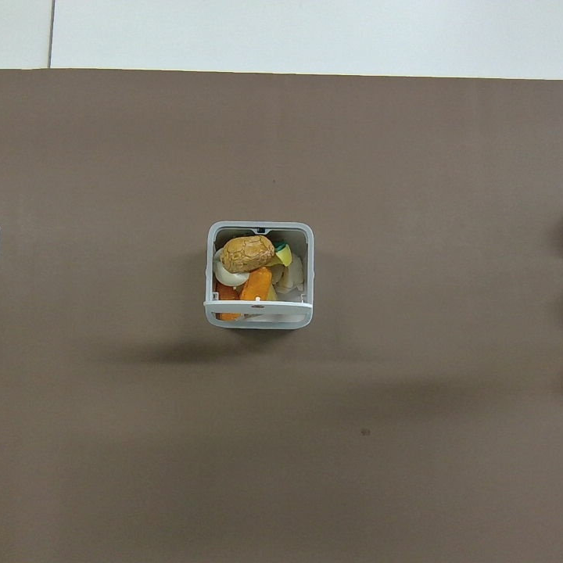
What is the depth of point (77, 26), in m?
0.940
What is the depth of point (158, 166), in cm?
90.5
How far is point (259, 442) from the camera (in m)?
0.850
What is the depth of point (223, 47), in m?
0.937
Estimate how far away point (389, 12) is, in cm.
96.1
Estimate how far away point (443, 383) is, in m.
0.862
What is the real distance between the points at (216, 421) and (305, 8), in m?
0.736
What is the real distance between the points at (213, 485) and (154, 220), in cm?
43.5
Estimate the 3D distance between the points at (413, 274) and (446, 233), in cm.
8.9
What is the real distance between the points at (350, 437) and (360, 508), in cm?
10.8
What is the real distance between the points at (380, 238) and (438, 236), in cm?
9.6
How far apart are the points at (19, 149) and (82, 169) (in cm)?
11.2
